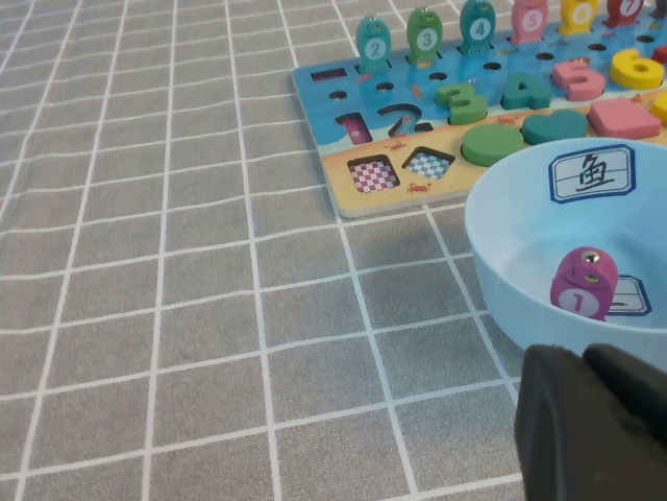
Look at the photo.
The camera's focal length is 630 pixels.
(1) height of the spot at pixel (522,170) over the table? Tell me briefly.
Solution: It's 38 mm up.
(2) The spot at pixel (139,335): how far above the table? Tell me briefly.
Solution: It's 0 mm up.
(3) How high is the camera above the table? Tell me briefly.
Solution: The camera is at 213 mm.
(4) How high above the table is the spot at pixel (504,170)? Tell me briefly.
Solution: Its height is 43 mm.
